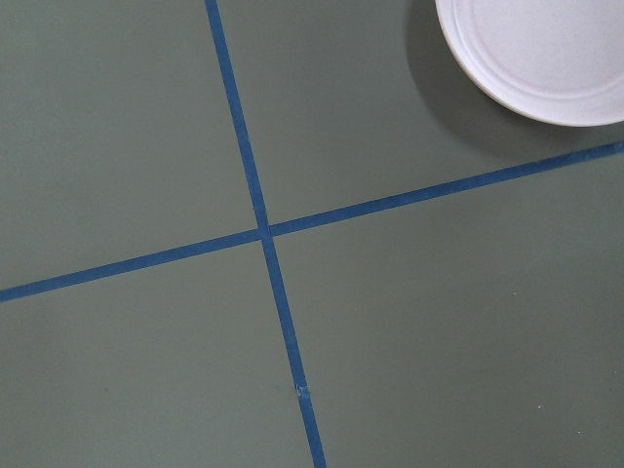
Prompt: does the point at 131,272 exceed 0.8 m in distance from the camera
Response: No.

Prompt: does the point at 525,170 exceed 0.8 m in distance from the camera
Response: No.

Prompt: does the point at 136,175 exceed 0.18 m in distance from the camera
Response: Yes.

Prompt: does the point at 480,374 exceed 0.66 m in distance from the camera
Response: No.

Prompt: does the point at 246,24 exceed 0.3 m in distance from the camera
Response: Yes.

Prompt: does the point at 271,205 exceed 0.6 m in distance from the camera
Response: No.

